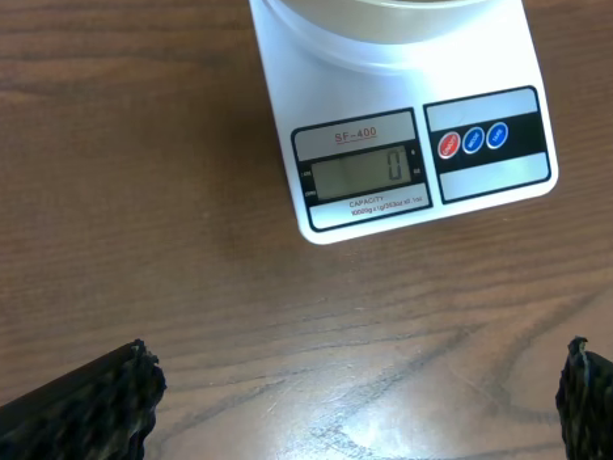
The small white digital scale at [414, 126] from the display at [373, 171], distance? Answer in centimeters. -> That's roughly 3.3cm.
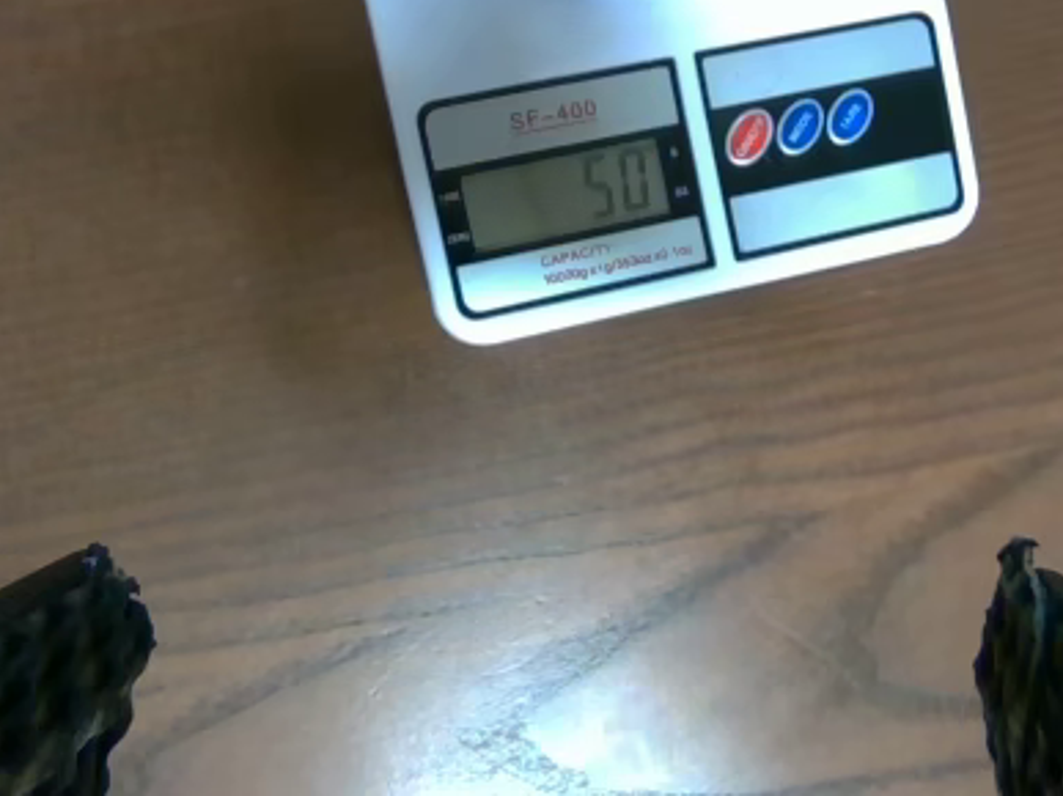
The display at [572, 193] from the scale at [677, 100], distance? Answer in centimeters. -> That's roughly 3.6cm.
